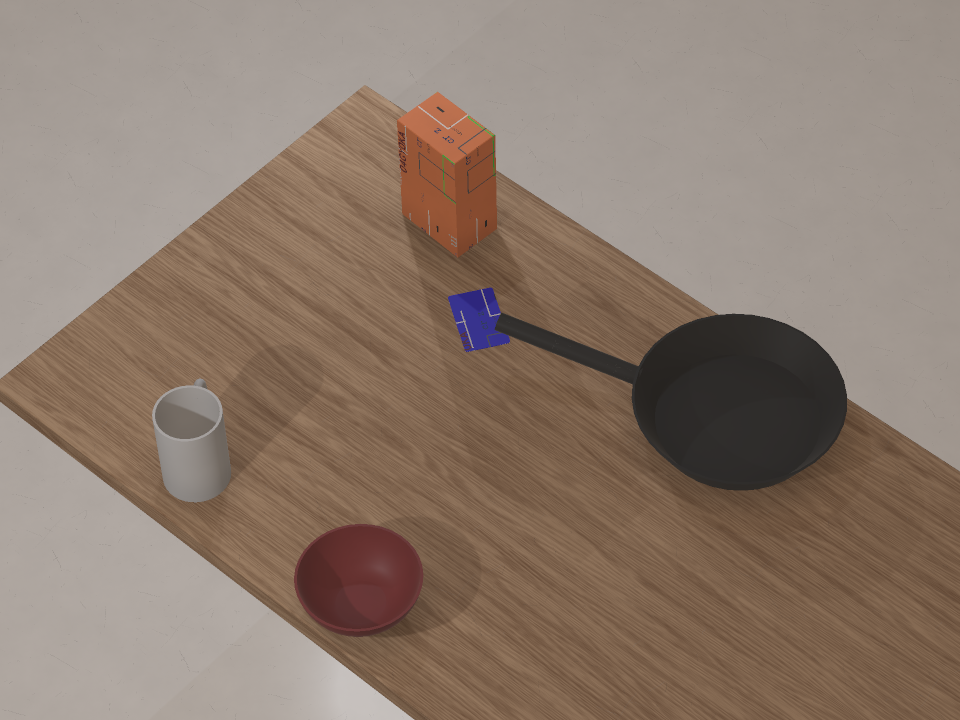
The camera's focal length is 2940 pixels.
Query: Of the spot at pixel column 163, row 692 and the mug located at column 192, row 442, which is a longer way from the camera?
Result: The spot at pixel column 163, row 692
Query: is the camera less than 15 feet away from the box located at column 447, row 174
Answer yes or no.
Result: Yes
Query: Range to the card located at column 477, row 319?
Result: 11.2 feet
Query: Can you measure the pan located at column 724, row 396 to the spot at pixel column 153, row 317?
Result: 2.2 feet
